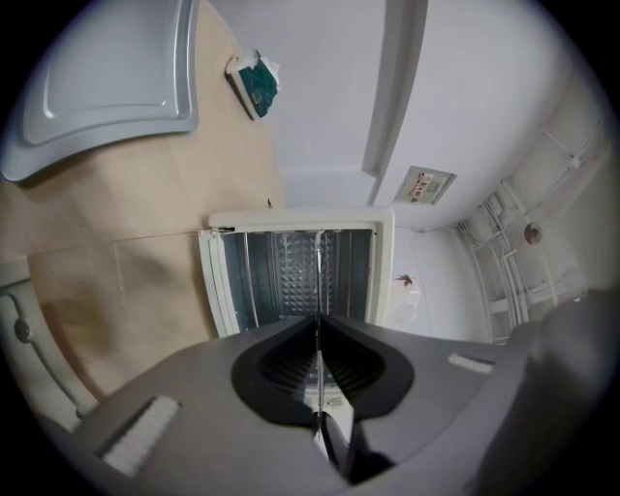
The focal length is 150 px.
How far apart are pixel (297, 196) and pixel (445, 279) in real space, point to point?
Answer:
1958 millimetres or so.
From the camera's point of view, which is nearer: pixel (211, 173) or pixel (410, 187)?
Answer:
Pixel (211, 173), I think.
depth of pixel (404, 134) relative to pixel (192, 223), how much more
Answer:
Roughly 544 millimetres farther from the camera.
